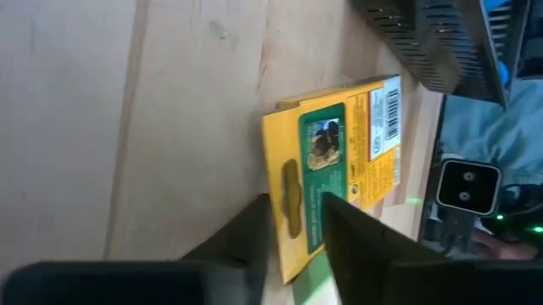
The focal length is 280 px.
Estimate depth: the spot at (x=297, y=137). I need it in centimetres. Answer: 10.9
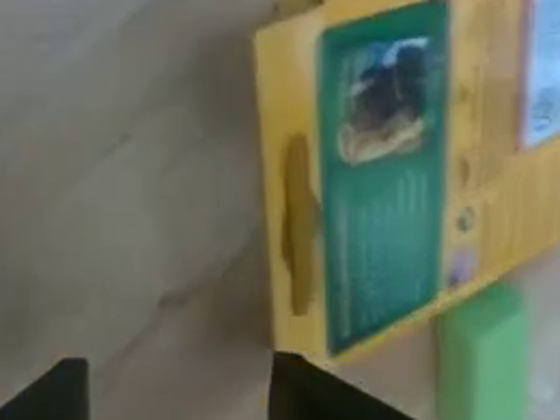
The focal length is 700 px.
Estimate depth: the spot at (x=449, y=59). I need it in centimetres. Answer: 13.9
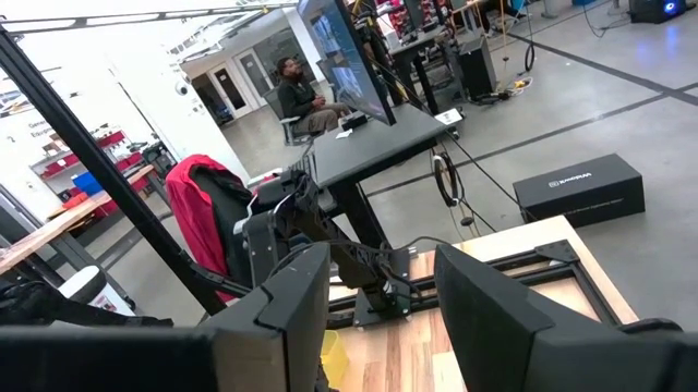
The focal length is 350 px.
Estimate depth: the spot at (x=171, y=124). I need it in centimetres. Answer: 388.2
